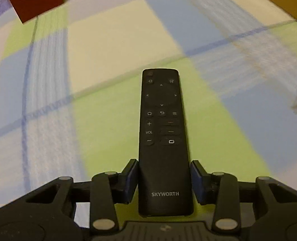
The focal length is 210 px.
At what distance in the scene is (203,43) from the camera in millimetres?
256

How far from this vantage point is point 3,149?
21.5cm

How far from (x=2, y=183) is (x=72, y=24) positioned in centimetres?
27.4

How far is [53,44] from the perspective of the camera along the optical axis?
0.988 ft

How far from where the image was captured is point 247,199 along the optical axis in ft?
0.299

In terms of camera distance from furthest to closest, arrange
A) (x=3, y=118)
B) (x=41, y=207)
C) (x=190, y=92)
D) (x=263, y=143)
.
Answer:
(x=3, y=118) > (x=190, y=92) > (x=263, y=143) > (x=41, y=207)

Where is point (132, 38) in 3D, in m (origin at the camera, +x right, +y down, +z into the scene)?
(-0.025, -0.115, 0.278)

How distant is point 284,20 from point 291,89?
164 mm

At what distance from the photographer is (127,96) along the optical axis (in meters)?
0.227

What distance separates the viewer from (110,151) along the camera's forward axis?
0.197 meters

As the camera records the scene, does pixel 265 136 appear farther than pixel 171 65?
No

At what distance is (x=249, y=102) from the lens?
0.662 feet

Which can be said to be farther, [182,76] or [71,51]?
[71,51]

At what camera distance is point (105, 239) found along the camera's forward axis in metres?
0.055

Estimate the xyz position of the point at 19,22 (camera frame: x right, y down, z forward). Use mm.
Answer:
(-298, -216, 372)

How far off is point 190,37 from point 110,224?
260 millimetres

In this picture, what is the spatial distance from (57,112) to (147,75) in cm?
11.5

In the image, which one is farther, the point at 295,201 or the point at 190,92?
the point at 190,92

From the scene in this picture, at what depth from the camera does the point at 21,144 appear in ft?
0.704

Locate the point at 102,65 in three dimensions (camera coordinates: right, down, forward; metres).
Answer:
(-0.060, -0.070, 0.258)

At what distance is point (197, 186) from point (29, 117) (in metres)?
0.217

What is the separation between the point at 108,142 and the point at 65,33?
0.740ft

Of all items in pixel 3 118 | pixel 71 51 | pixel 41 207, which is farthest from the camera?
pixel 71 51
